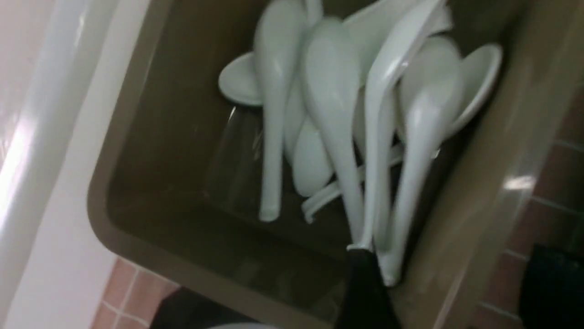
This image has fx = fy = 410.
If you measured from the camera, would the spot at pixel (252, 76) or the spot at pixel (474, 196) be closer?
the spot at pixel (474, 196)
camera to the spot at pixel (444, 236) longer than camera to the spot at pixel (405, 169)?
no
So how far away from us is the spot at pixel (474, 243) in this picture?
around 20.3 centimeters
